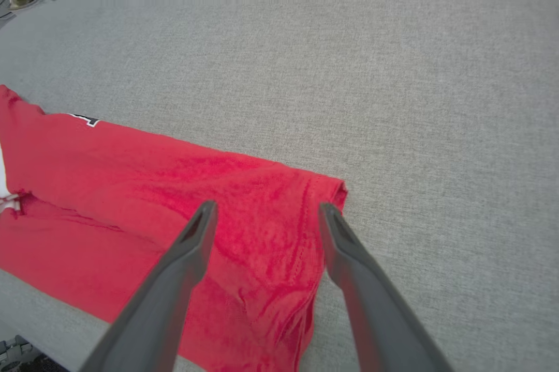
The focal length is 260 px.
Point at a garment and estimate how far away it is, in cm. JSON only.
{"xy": [109, 184], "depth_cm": 20.8}
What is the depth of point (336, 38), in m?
0.221
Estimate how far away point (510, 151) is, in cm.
15.3
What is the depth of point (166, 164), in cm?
20.0
